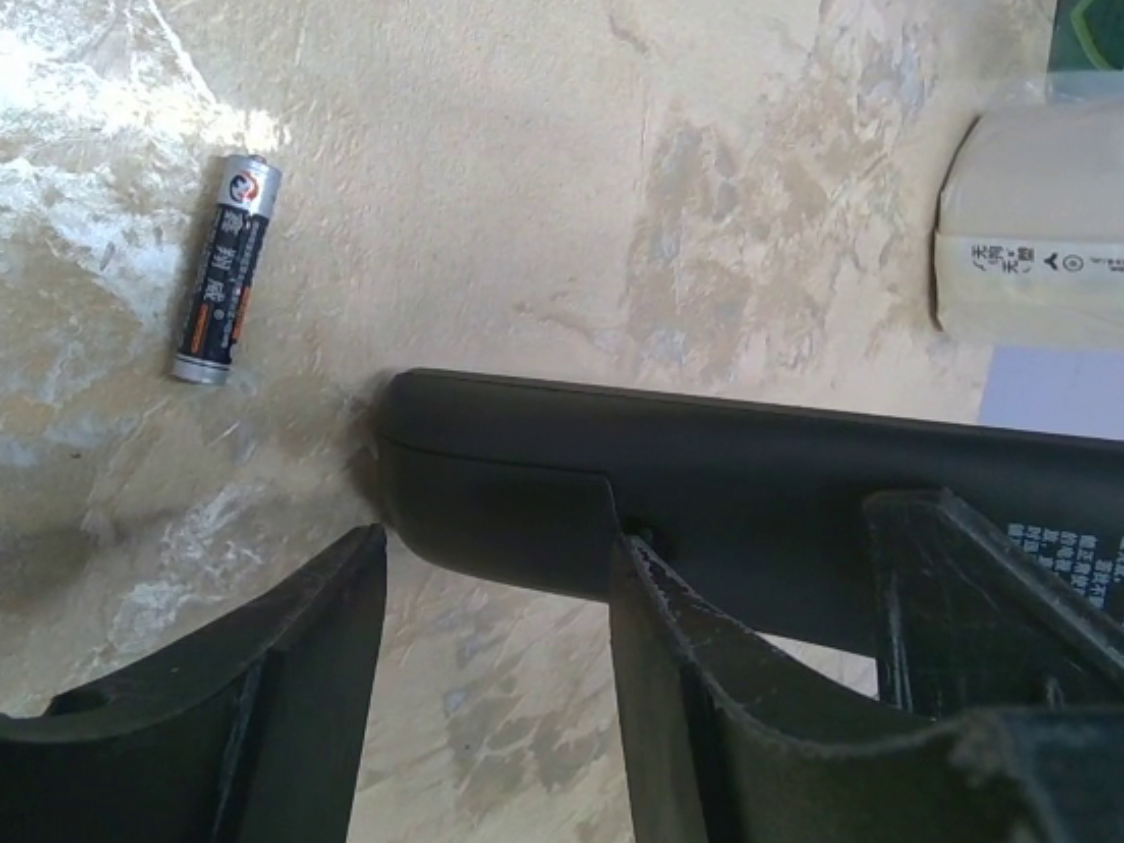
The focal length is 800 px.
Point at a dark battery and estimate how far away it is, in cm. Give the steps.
Pixel: (247, 194)
Opposite edges: (199, 382), (256, 157)
Apparent size = sqrt((256 - 199)^2 + (382 - 157)^2) = 232 px
Real size ≈ 4.2 cm
Depth = focal length * real size / apparent size = 800 * 4.2 / 232 = 14.5 cm
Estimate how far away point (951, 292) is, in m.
0.40
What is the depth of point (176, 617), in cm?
16.2
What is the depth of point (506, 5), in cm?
18.5
